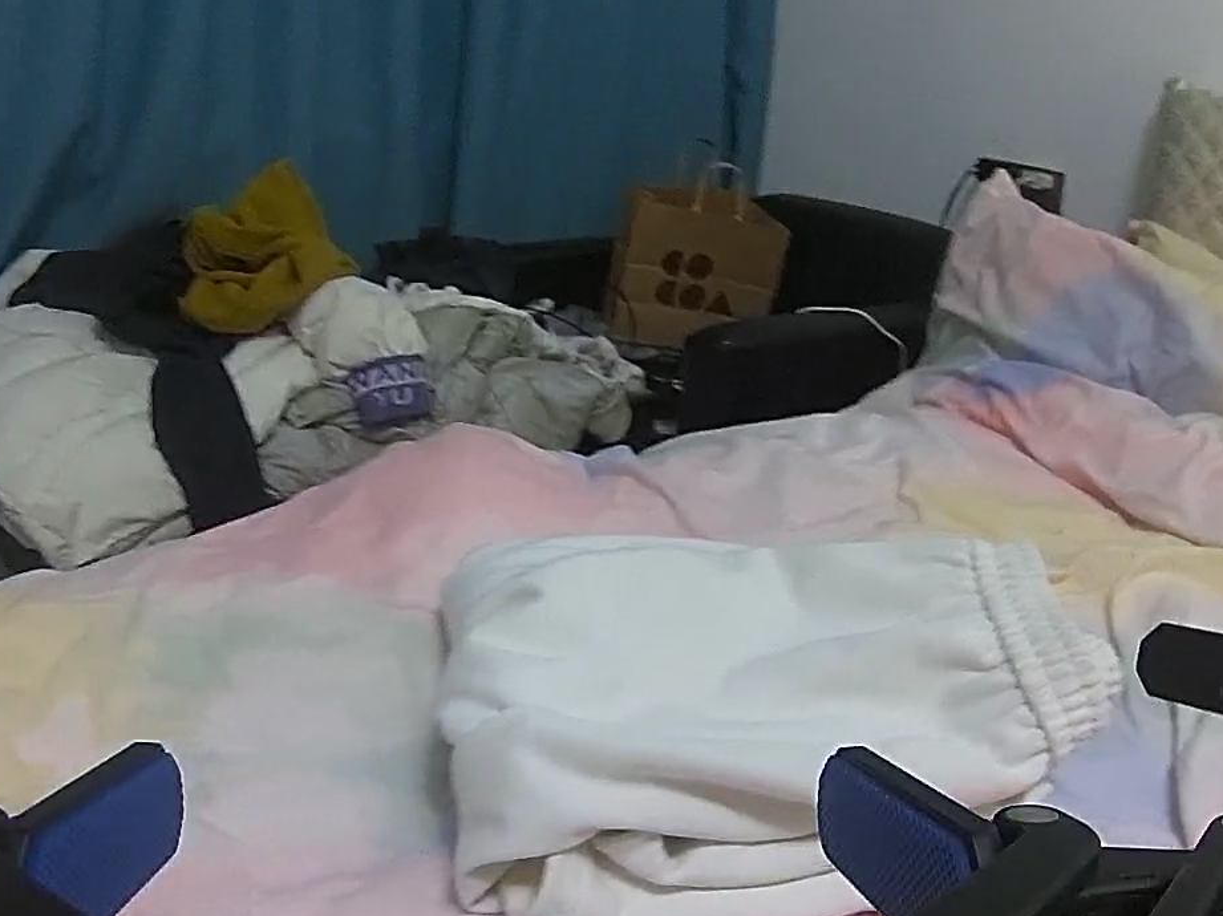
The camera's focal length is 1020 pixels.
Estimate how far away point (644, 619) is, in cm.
55.1
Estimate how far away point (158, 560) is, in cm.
69.8
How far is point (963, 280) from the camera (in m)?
1.269
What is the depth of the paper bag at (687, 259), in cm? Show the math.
Physical size ≈ 30.6 cm
Edge pixels: (616, 245), (780, 278)
Size in pixels = sqrt((780 - 616)^2 + (278 - 245)^2) = 167 px
Distance from the camera = focal length * physical size / size in pixels = 1020 * 30.6 / 167 = 186.9 cm
